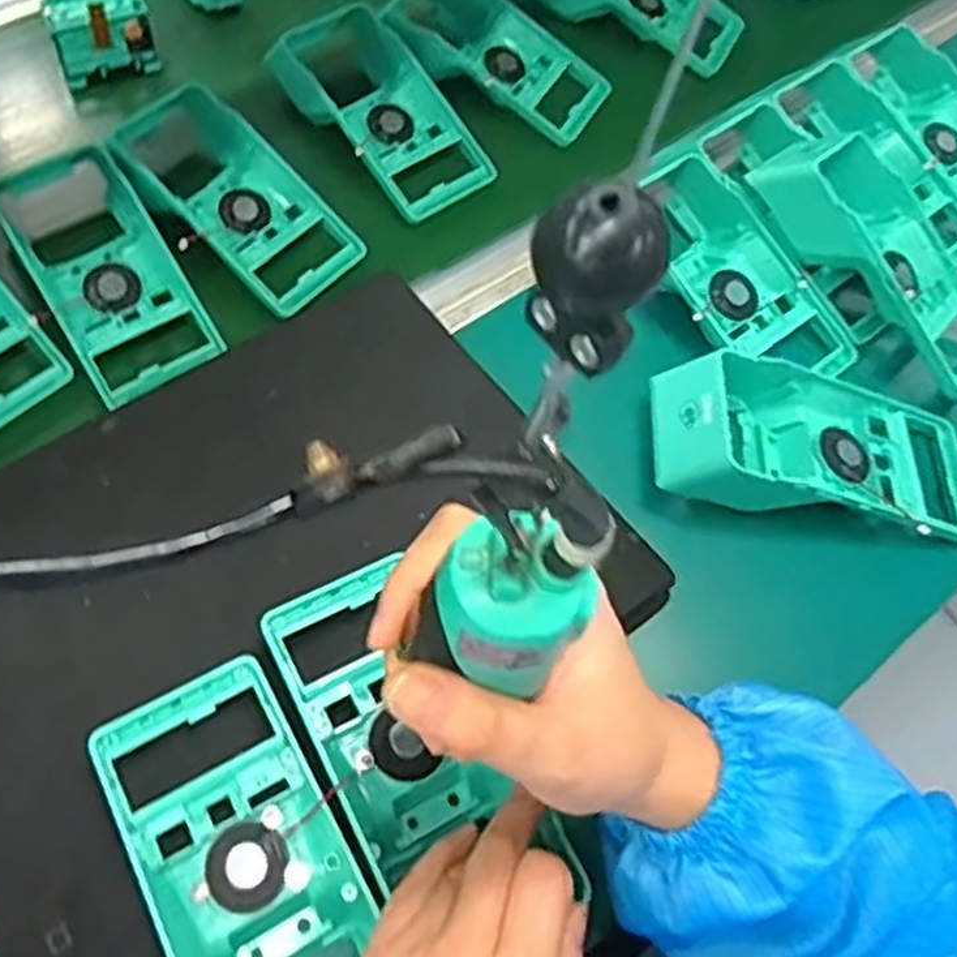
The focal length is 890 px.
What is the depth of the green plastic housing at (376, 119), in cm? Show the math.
Opposite edges: (307, 22), (453, 205)
Real span ≈ 16.9 cm
Span in the image = √((453 − 307)² + (205 − 22)²) = 234 px
Depth = focal length × real span ÷ span in the image = 890 × 16.9 ÷ 234 = 64.3 cm
